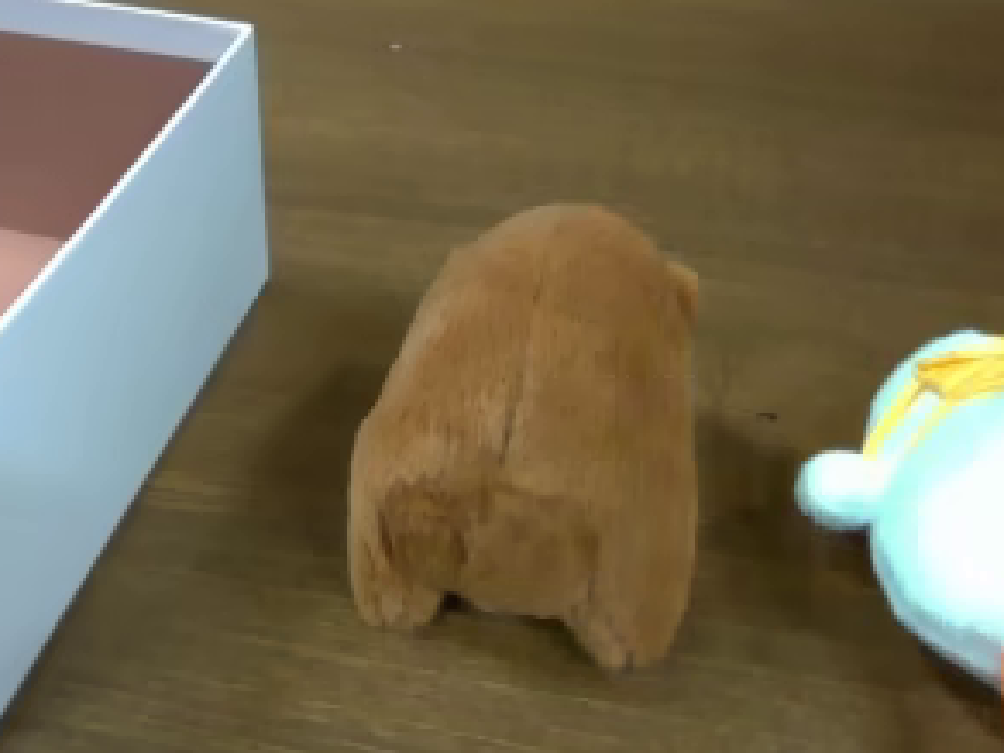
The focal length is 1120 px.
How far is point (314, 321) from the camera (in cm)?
37.0
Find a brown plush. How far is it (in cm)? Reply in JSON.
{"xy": [524, 448], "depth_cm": 23.0}
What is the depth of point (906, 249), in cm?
40.3
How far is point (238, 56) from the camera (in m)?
0.322
